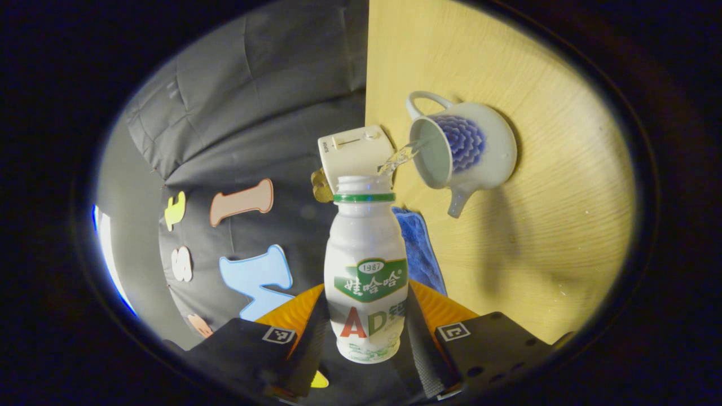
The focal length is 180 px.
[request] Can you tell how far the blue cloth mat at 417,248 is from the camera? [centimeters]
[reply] Roughly 35.8 centimeters from the viewpoint.
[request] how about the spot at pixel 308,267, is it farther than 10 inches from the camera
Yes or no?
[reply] Yes
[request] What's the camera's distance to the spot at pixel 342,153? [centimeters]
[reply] About 37.9 centimeters from the camera.
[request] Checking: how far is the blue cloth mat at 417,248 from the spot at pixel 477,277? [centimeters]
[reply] About 16.9 centimeters apart.
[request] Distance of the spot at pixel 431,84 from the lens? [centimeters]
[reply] It's 17.2 centimeters away.
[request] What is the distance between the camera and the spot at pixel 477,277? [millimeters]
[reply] I'd estimate 195 millimeters.
